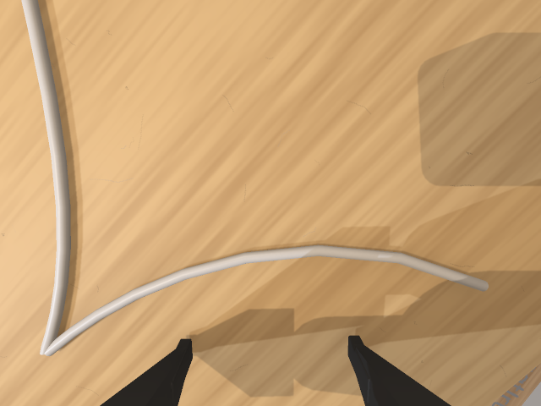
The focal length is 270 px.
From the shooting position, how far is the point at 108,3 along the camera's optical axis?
0.095 meters

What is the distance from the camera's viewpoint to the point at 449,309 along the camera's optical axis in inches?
4.55

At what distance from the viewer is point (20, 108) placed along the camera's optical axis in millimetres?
100

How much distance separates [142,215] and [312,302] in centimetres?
7.9

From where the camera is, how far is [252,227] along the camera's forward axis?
0.109m

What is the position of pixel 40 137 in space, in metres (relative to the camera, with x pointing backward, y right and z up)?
(-0.102, -0.088, 0.025)

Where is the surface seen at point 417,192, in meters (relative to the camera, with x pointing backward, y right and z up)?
(-0.107, 0.059, 0.004)

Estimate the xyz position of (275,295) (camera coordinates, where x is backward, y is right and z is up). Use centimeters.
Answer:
(-11.3, 0.2, -3.9)

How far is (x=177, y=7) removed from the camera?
0.096 m

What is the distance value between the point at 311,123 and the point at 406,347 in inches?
4.16

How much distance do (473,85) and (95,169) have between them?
0.149 m

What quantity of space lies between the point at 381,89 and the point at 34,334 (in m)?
0.175

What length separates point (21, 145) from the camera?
10.2 centimetres

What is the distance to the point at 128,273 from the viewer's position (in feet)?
0.364

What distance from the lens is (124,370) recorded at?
11.8 centimetres

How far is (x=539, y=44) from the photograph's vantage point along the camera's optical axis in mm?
99
